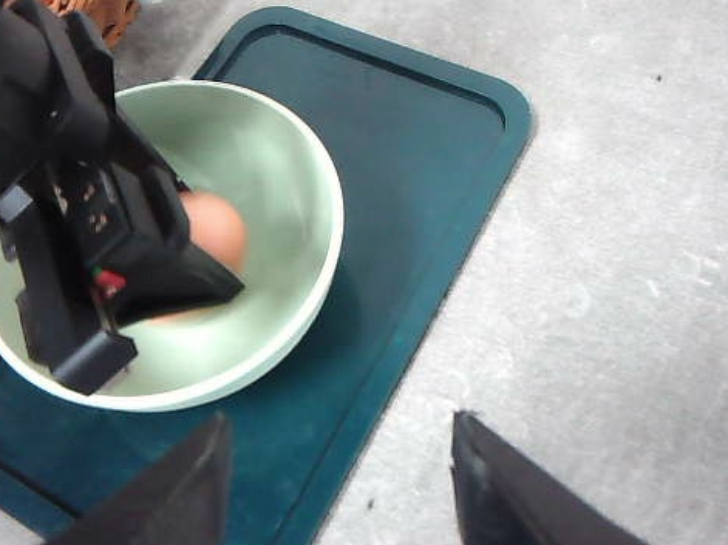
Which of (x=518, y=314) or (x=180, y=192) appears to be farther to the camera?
(x=518, y=314)

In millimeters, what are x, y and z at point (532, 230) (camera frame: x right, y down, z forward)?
(73, -18, 307)

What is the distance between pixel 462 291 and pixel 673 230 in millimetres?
93

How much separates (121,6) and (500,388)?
260mm

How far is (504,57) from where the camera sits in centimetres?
34.9

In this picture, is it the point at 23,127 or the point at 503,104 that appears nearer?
the point at 23,127

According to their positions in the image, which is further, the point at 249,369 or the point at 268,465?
the point at 268,465

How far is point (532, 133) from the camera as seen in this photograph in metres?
0.329

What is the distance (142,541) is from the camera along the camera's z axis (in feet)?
0.267

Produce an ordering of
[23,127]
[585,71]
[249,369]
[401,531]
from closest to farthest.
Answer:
1. [23,127]
2. [249,369]
3. [401,531]
4. [585,71]

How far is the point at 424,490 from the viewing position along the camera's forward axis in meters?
0.262

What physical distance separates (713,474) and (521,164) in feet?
0.485

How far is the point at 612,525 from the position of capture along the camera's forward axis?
8.6cm

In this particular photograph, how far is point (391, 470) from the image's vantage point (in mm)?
266

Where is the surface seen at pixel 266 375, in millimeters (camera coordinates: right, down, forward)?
(-39, 42, 281)

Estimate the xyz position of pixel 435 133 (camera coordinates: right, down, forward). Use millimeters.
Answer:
(33, -65, 327)

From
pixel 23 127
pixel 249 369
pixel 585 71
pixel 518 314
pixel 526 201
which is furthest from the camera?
pixel 585 71

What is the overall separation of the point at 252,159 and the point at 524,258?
12.2 centimetres

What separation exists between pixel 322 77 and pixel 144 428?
0.186 m

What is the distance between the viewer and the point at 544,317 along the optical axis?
28.9cm

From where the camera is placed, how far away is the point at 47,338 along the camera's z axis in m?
0.184

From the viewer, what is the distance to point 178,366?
26.6 cm

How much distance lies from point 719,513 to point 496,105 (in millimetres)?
190
